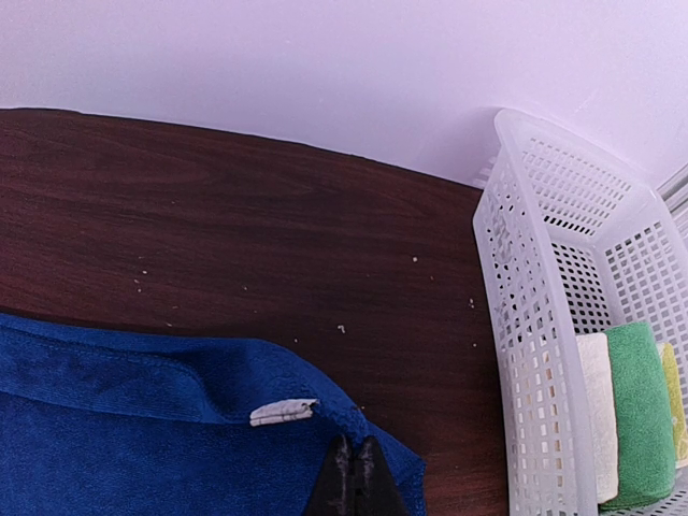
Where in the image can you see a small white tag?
[285,409]

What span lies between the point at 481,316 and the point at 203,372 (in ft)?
0.691

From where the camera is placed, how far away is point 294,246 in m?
0.258

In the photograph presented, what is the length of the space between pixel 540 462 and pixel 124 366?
250 mm

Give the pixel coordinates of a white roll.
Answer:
[596, 419]

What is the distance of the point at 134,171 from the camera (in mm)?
246

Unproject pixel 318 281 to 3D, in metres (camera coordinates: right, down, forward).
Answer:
(-0.021, 0.017, 0.251)

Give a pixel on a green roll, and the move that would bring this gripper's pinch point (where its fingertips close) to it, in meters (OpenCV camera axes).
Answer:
(640, 409), offset (0.224, 0.065, 0.111)

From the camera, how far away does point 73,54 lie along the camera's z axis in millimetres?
207

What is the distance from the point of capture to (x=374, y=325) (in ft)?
0.813

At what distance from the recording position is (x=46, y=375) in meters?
0.153

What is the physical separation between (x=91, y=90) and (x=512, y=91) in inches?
14.06

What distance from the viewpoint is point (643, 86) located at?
0.225m

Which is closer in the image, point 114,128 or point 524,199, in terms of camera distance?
point 524,199

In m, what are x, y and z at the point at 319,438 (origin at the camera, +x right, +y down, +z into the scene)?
(-0.017, 0.107, 0.195)

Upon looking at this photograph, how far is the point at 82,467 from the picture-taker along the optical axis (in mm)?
142

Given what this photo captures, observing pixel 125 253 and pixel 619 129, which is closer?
pixel 125 253

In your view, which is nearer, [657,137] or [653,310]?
[657,137]

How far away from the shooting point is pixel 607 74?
0.224m

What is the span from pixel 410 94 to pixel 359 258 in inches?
5.32

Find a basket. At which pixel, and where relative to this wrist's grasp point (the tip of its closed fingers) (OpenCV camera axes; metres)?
(517, 270), offset (0.113, -0.045, 0.139)
